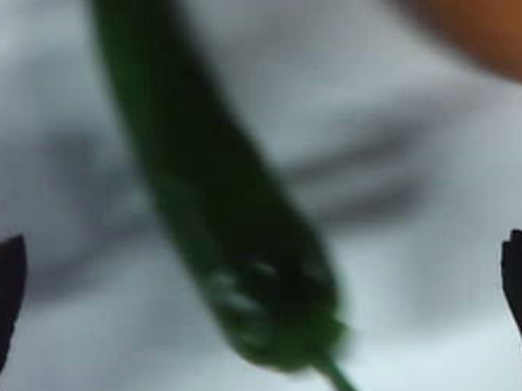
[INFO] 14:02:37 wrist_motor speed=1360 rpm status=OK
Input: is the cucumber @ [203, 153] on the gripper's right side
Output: No
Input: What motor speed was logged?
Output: 1360 rpm
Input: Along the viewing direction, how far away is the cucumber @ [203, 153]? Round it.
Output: 6 inches
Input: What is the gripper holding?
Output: Nothing, as far as visible.
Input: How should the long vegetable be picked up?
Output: Grip it gently around the middle of its body, not by the thin stem.
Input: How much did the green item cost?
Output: Can't tell from the photo.
